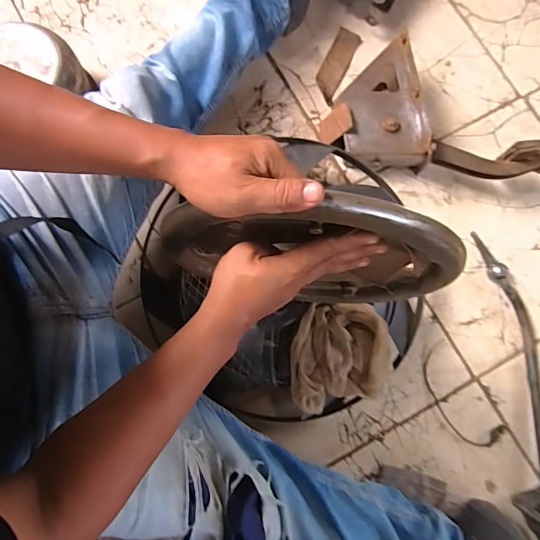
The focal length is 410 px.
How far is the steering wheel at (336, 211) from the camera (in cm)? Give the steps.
Edge pixels: (162, 245), (465, 245)
Actual size ≈ 31.7 cm
Apparent size = 465 − 162 = 303 px
Depth = focal length × actual size / apparent size = 410 × 31.7 / 303 = 42.9 cm
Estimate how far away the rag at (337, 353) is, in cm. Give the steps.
Edge pixels: (317, 304), (317, 415)
Actual size ≈ 17.0 cm
Apparent size = 415 − 304 = 111 px
Depth = focal length × actual size / apparent size = 410 × 17.0 / 111 = 62.8 cm
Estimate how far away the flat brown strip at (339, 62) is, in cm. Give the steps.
Edge pixels: (355, 33), (324, 99)
Actual size ≈ 15.2 cm
Apparent size = √((355 − 324)² + (99 − 33)²) = 73 px
Depth = focal length × actual size / apparent size = 410 × 15.2 / 73 = 85.4 cm
